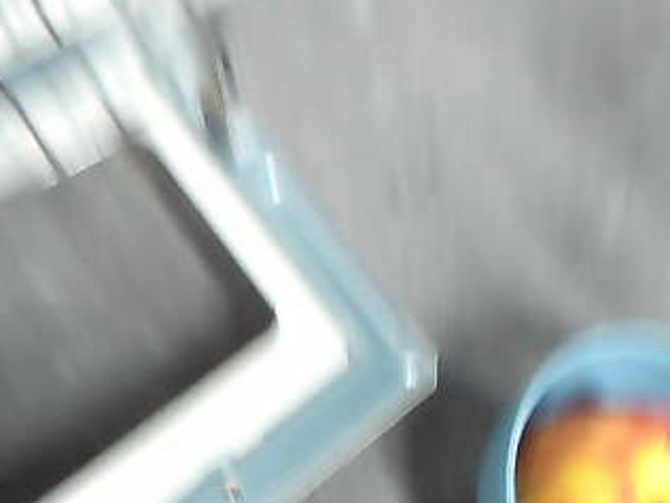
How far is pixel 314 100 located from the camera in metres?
0.413

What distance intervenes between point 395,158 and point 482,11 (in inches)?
3.85

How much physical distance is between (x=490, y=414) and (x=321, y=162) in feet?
0.407

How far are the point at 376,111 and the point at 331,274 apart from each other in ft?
0.299

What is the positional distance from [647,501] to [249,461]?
132mm

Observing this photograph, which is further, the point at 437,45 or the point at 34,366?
the point at 437,45

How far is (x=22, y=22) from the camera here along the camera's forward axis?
31.1 cm

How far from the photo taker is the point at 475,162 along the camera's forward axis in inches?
17.13

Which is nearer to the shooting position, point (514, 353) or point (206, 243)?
point (206, 243)

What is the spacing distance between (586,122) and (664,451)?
190mm

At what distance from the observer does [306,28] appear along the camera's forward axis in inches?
16.77

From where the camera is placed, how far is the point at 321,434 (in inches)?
12.24

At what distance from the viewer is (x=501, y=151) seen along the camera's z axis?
0.443 m

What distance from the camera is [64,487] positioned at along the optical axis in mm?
310

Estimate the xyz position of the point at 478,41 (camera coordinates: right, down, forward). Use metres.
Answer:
(0.065, -0.096, 0.463)

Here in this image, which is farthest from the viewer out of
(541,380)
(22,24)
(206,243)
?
(206,243)

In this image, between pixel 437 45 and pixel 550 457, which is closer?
pixel 550 457

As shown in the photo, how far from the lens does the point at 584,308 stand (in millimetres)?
427

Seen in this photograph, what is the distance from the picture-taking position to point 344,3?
1.441 ft

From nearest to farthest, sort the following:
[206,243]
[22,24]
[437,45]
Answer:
1. [22,24]
2. [206,243]
3. [437,45]

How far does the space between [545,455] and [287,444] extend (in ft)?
0.301

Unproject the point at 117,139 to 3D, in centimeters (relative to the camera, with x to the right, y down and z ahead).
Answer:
(-8.3, -4.3, 36.9)

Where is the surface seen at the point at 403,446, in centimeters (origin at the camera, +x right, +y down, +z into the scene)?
(2.7, 7.5, 36.8)
